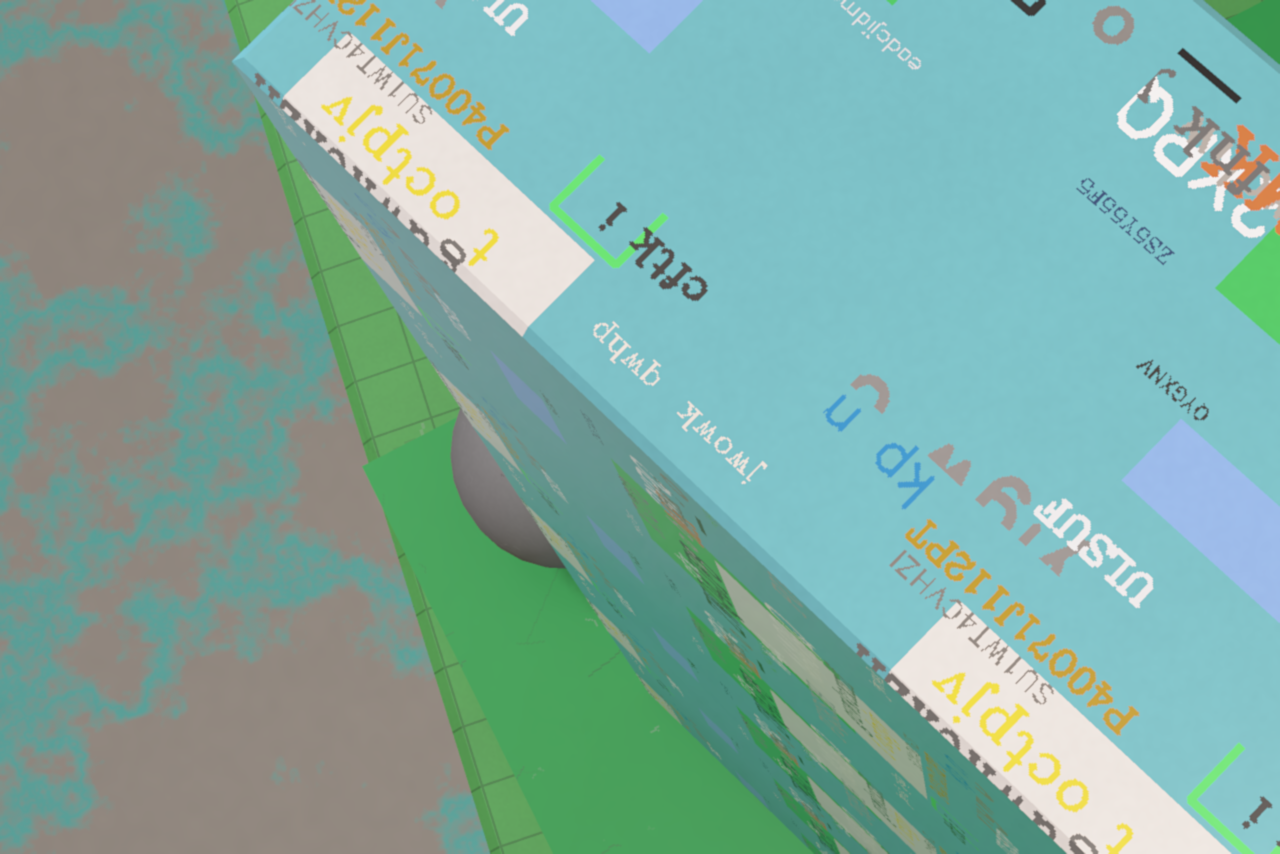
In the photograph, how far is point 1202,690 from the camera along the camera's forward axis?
0.742 feet

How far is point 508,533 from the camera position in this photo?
1.710ft

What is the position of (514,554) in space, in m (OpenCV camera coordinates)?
(-0.021, 0.021, 0.528)

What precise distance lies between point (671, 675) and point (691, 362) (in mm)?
210

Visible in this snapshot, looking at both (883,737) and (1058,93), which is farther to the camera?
(883,737)

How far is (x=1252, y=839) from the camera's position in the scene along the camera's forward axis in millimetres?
223

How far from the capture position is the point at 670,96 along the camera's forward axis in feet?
0.791

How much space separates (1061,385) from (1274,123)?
25 millimetres

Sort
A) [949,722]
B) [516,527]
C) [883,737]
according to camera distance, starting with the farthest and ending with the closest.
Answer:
[516,527] → [883,737] → [949,722]

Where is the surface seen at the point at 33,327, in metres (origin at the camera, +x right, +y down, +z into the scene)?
(-0.300, -0.049, 1.579)

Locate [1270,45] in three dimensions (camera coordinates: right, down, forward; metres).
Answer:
(0.110, -0.066, 0.556)

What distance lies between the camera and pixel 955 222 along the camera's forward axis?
23.6 centimetres

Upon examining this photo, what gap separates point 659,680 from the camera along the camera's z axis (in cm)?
47.9

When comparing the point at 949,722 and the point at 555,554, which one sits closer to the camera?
the point at 949,722

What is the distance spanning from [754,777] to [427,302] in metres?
0.219

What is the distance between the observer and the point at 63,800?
1.520 metres

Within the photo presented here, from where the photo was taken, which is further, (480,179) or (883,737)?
(883,737)

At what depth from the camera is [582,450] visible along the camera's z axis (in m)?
0.274

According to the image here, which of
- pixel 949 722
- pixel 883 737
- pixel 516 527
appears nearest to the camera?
pixel 949 722

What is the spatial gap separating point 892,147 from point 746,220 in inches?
0.48

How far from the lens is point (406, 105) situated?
243mm
